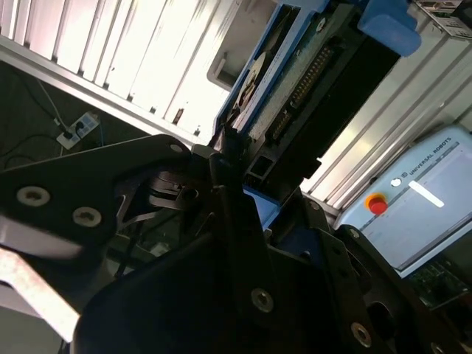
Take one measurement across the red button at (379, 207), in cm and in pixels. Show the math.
Real size ≈ 3.1 cm
Edges: (371, 199), (384, 212)
Size in the image = √((384 - 371)² + (212 - 199)²) = 18 px
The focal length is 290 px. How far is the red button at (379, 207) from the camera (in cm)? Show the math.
Distance = focal length · real size / size in the image = 290 · 3.1 / 18 = 49.9 cm
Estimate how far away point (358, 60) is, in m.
0.095
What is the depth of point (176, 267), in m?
0.071
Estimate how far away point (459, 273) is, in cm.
182.2
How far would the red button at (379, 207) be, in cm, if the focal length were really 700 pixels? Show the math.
Distance = focal length · real size / size in the image = 700 · 3.1 / 18 = 120.6 cm
